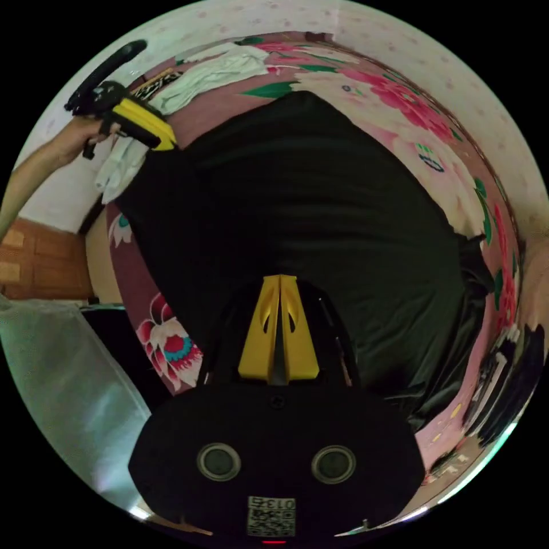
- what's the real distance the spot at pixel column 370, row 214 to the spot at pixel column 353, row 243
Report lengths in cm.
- 4.9 cm.
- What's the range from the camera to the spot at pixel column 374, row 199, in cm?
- 17.1 cm.
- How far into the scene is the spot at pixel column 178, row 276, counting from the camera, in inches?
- 6.8 in.
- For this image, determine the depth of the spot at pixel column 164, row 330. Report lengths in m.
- 0.173 m.
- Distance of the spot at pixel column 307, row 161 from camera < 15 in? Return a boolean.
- True
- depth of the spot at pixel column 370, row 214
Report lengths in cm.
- 16.9 cm.
